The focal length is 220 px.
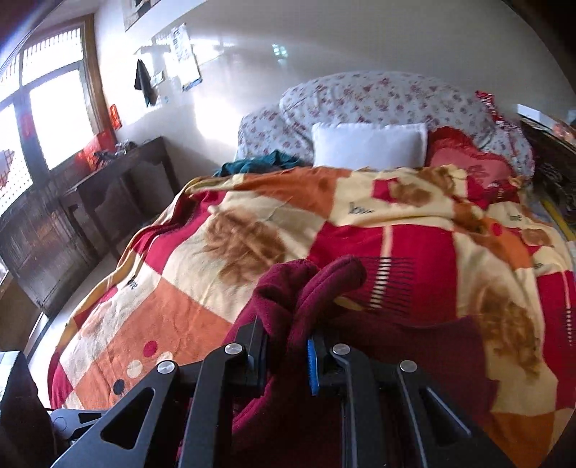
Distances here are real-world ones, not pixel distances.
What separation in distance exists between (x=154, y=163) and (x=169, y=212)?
130.5cm

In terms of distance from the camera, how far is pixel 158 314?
33.2 centimetres

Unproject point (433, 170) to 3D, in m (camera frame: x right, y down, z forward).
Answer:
(0.475, -0.248, 0.551)

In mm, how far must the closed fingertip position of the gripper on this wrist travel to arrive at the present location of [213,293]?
217

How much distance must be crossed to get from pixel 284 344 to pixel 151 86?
1.980m

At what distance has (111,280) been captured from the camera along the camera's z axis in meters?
0.428

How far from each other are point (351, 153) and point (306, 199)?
1.022 ft

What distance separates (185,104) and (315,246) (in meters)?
1.498

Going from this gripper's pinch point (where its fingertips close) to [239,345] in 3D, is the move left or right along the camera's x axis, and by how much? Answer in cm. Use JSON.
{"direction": "left", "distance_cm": 1.8}

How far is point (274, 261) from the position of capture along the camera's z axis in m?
0.360

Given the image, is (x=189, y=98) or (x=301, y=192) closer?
(x=301, y=192)

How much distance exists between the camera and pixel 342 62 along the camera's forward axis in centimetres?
74.7

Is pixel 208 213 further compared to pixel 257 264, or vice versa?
pixel 208 213

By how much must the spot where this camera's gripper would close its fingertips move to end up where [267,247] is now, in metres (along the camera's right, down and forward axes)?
(-0.029, -0.037, 0.249)

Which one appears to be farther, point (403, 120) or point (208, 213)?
point (403, 120)

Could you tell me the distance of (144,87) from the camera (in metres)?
1.116

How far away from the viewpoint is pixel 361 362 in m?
0.068

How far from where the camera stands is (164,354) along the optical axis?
0.921 feet

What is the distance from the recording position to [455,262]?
268 millimetres

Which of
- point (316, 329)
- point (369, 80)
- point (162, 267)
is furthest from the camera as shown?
point (369, 80)

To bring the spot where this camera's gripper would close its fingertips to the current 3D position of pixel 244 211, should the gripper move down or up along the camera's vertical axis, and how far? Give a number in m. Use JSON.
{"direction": "up", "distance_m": 0.111}

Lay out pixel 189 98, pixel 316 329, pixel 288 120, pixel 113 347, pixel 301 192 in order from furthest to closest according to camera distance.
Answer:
1. pixel 189 98
2. pixel 288 120
3. pixel 301 192
4. pixel 113 347
5. pixel 316 329

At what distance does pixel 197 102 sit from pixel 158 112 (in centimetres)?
44.4

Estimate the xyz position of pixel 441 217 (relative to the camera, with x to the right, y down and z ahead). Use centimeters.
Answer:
(29.0, -5.6, 32.9)

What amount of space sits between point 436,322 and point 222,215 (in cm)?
42.1

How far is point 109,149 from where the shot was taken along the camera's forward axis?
131.0cm

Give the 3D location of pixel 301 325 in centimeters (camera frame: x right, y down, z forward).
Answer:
(0.8, 3.4, 9.3)
